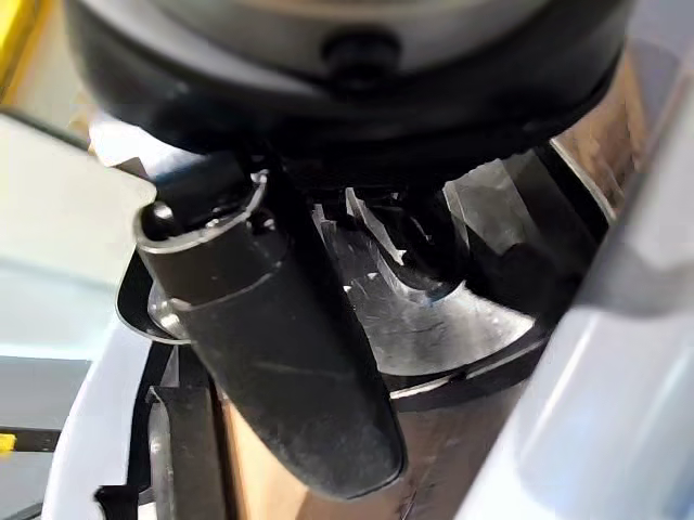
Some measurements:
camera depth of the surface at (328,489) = 0.082 m.
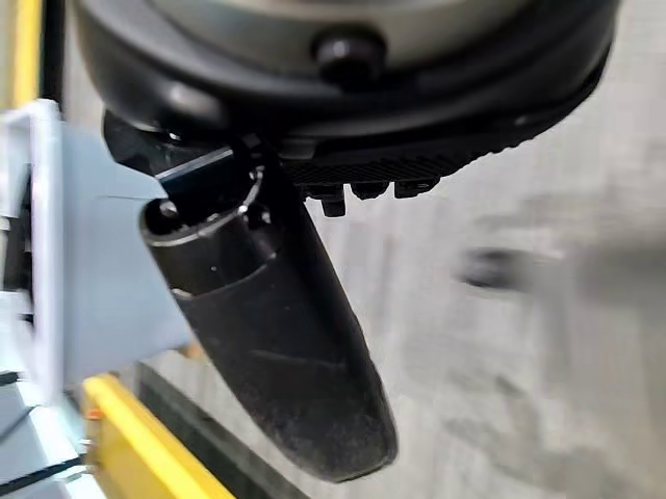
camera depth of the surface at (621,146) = 0.446 m.
